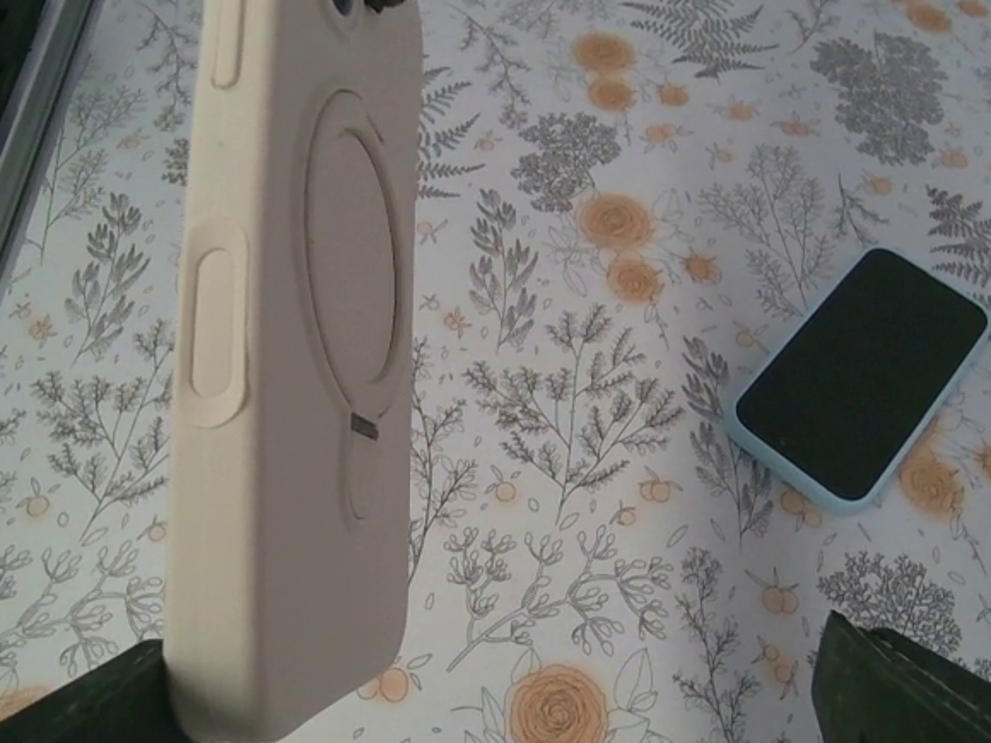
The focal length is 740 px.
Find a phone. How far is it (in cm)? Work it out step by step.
Position in the image: (829, 410)
Opposite edges: (797, 329), (927, 426)
Apparent size = sqrt((927 - 797)**2 + (426 - 329)**2) = 162 px
Actual size ~ 7.4 cm
Depth = focal length * actual size / apparent size = 740 * 7.4 / 162 = 33.8 cm
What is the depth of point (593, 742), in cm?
28.2
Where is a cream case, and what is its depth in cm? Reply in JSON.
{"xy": [291, 371], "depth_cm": 9.9}
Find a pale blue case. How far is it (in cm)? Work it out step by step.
Position in the image: (834, 504)
Opposite edges: (793, 323), (927, 426)
Apparent size = sqrt((927 - 793)**2 + (426 - 323)**2) = 169 px
Actual size ~ 7.8 cm
Depth = focal length * actual size / apparent size = 740 * 7.8 / 169 = 34.2 cm
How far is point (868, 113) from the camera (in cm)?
46.1
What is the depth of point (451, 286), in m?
0.382
